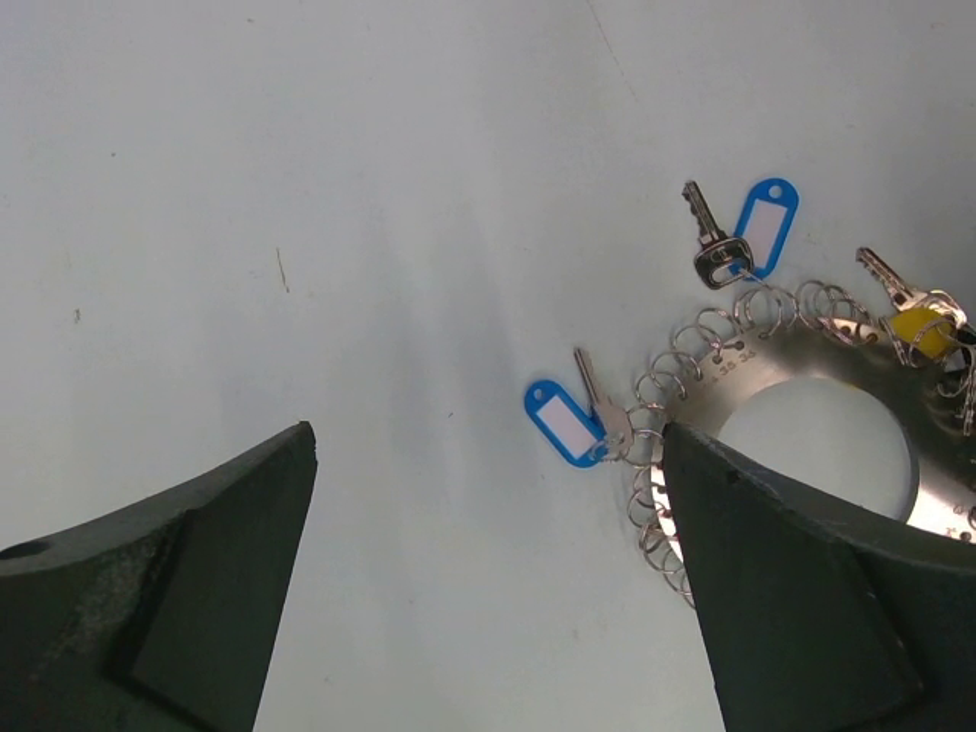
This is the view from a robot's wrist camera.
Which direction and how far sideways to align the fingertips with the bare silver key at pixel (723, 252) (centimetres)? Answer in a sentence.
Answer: The horizontal offset in the image from the tool tip to the bare silver key at pixel (723, 252) is 11.0 centimetres to the right.
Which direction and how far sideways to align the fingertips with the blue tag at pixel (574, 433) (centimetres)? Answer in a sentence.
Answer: The horizontal offset in the image from the tool tip to the blue tag at pixel (574, 433) is 4.2 centimetres to the right.
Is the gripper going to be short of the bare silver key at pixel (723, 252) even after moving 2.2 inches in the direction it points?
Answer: yes
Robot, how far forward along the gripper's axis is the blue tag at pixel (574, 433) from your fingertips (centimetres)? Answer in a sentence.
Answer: In the gripper's forward direction, the gap from the tips to the blue tag at pixel (574, 433) measures 7.9 centimetres.
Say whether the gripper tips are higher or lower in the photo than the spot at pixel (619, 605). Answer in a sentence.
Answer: In the photo, the gripper tips appear higher than the spot at pixel (619, 605).
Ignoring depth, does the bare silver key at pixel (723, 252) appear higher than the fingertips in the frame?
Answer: Yes.
